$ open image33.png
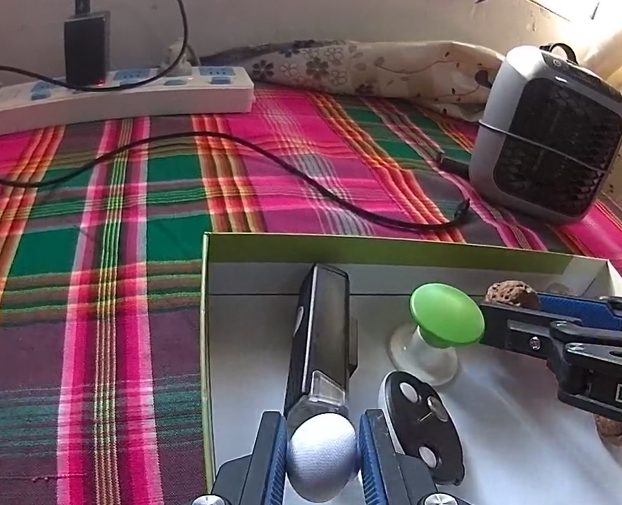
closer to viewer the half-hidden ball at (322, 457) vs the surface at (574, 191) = The half-hidden ball at (322, 457).
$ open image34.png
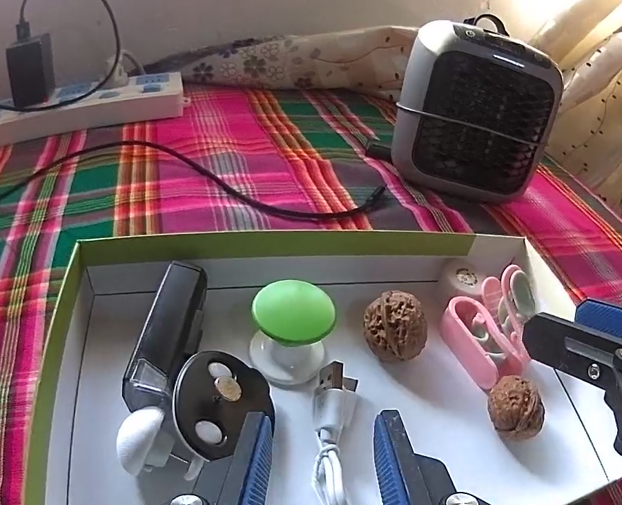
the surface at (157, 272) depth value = 19 cm.
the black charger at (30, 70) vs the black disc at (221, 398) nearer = The black disc.
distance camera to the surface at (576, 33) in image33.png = 53 cm.
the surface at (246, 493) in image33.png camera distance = 8 cm.
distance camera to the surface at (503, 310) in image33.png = 17 cm.
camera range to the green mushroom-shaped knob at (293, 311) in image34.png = 16 cm.
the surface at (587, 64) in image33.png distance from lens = 45 cm.
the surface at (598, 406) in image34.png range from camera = 17 cm.
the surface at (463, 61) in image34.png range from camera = 26 cm.
